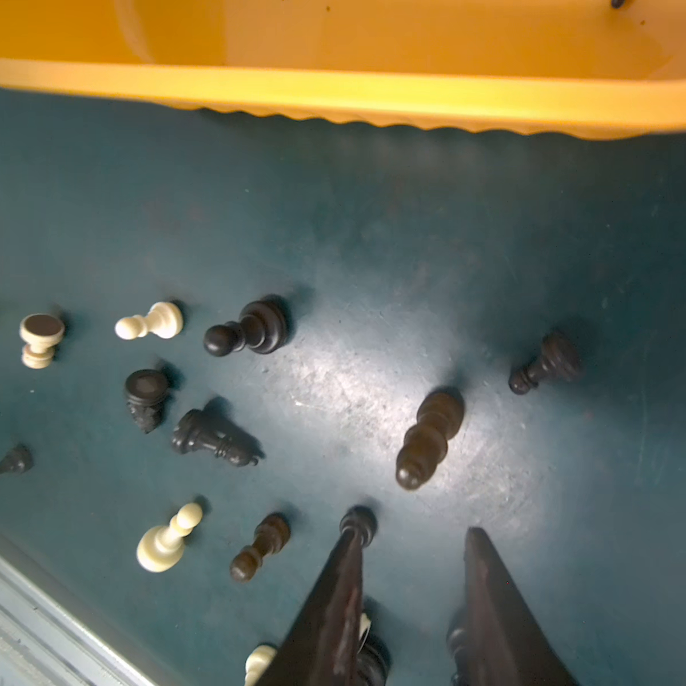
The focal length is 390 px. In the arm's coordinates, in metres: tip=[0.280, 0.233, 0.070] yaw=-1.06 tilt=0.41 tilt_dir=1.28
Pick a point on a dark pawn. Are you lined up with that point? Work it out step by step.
Dark pawn: pixel (559, 361)
Spot straight below the gripper: (449, 444)
Gap right in the image ≈ 0.037 m
Gap up in the image ≈ 0.038 m
Image right, in the arm's axes = (cos(yaw), sin(yaw)) = (cos(-1.06), sin(-1.06)) = (0.489, -0.872)
Image up, in the arm's axes = (-sin(yaw), cos(yaw)) = (0.872, 0.489)
Move = gap right × image right + gap up × image up = 0.037 × (0.489, -0.872) + 0.038 × (0.872, 0.489) = (0.051, -0.014) m
Goal = tip + move = (0.280, 0.233) + (0.051, -0.014) = (0.331, 0.219) m
Length of the move = √(0.051² + (-0.014)²) = 0.053 m
Lined up (within 0.02 m)? 0.053 ≥ 0.02, so no
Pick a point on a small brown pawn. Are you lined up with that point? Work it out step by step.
Small brown pawn: pixel (437, 425)
Spot straight below the gripper: (449, 444)
Gap right in the image ≈ -0.001 m
Gap up in the image ≈ 0.015 m
Image right, in the arm's axes = (cos(yaw), sin(yaw)) = (cos(-1.06), sin(-1.06)) = (0.489, -0.872)
Image up, in the arm's axes = (-sin(yaw), cos(yaw)) = (0.872, 0.489)
Move = gap right × image right + gap up × image up = -0.001 × (0.489, -0.872) + 0.015 × (0.872, 0.489) = (0.013, 0.008) m
Goal = tip + move = (0.280, 0.233) + (0.013, 0.008) = (0.293, 0.241) m
Length of the move = √(0.013² + 0.008²) = 0.015 m
Lined up (within 0.02 m)? 0.015 < 0.02, so yes
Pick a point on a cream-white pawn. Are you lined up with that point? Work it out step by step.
Cream-white pawn: pixel (159, 551)
Spot straight below the gripper: (449, 444)
Gap right in the image ≈ -0.146 m
Gap up in the image ≈ -0.068 m
Image right, in the arm's axes = (cos(yaw), sin(yaw)) = (cos(-1.06), sin(-1.06)) = (0.489, -0.872)
Image up, in the arm's axes = (-sin(yaw), cos(yaw)) = (0.872, 0.489)
Move = gap right × image right + gap up × image up = -0.146 × (0.489, -0.872) + (-0.068) × (0.872, 0.489) = (-0.131, 0.094) m
Goal = tip + move = (0.280, 0.233) + (-0.131, 0.094) = (0.149, 0.327) m
Length of the move = √((-0.131)² + 0.094²) = 0.161 m
Lined up (within 0.02 m)? 0.161 ≥ 0.02, so no
